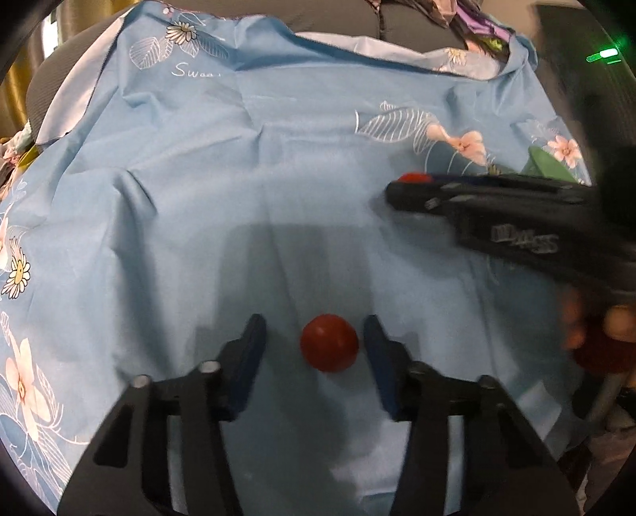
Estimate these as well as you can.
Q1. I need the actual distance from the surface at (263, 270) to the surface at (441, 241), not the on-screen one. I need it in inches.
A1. about 5.1 inches

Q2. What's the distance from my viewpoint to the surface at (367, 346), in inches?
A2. about 4.3 inches

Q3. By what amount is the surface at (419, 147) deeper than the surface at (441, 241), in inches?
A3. about 1.3 inches

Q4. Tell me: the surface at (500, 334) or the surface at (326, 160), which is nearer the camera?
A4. the surface at (500, 334)

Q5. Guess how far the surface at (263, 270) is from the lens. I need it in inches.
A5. about 5.5 inches

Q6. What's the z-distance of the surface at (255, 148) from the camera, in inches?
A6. about 6.4 inches

